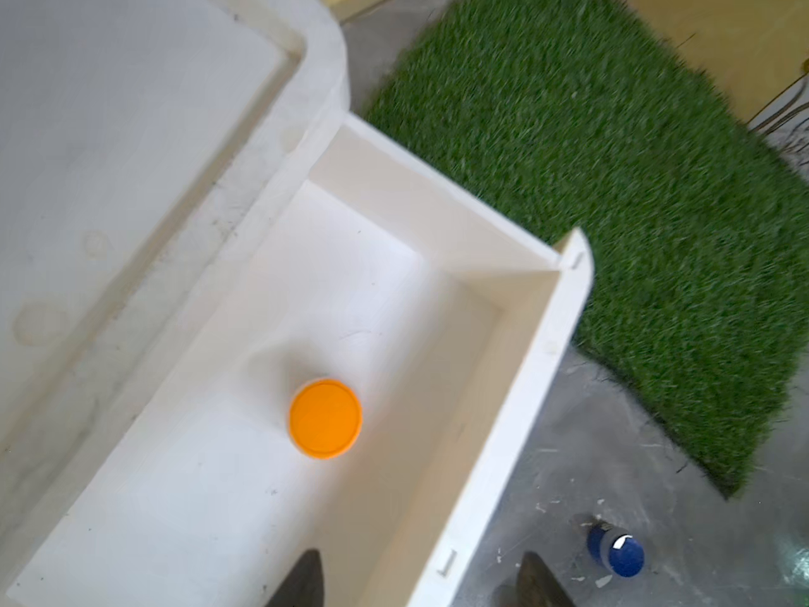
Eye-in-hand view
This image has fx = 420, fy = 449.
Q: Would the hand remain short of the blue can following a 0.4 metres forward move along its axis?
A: Nope
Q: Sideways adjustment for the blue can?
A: 0.165 metres to the right
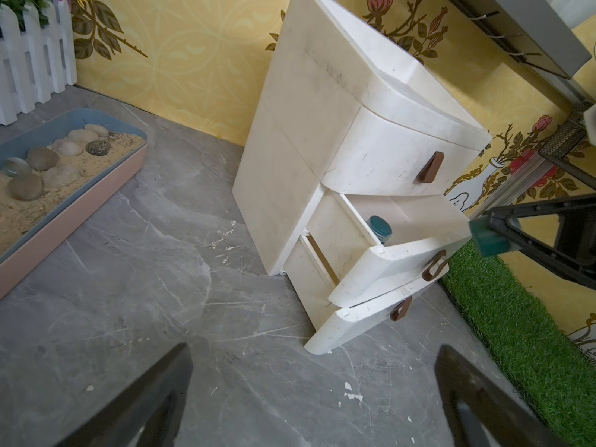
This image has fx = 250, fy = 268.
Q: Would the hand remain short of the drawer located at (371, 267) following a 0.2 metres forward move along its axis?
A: Nope
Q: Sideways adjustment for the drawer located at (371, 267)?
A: 0.053 metres to the right
